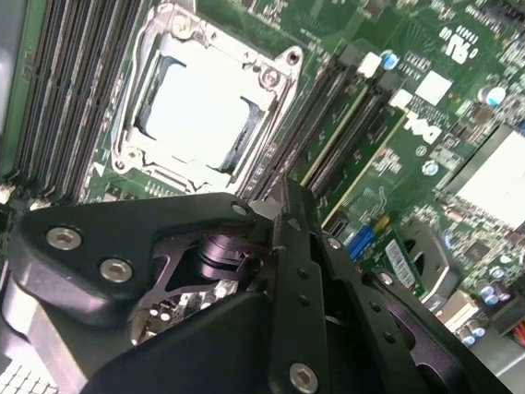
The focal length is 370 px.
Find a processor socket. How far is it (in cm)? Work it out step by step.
Pixel: (215, 97)
Endpoints: (141, 87), (277, 127)
Apparent size = √((277 - 141)² + (127 - 87)²) = 142 px
Actual size ≈ 7.0 cm
Distance = focal length × actual size / apparent size = 370 × 7.0 / 142 = 18.2 cm
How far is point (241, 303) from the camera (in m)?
0.086
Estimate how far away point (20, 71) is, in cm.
17.9
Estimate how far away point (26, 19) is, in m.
0.167
